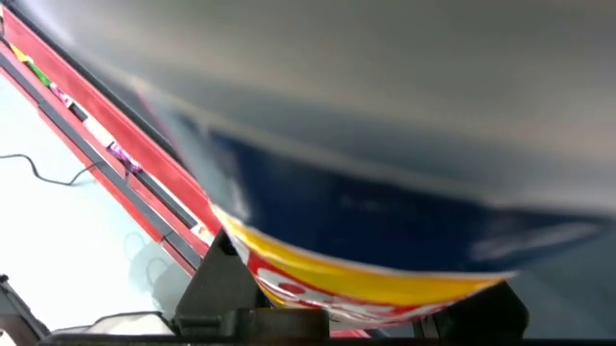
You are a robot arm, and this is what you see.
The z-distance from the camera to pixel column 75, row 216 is 1.185 m.
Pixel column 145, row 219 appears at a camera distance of 1.101 m.
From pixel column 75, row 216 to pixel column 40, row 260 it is 0.178 m.
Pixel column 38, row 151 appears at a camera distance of 1.305 m.
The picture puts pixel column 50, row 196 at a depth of 1.220 m.
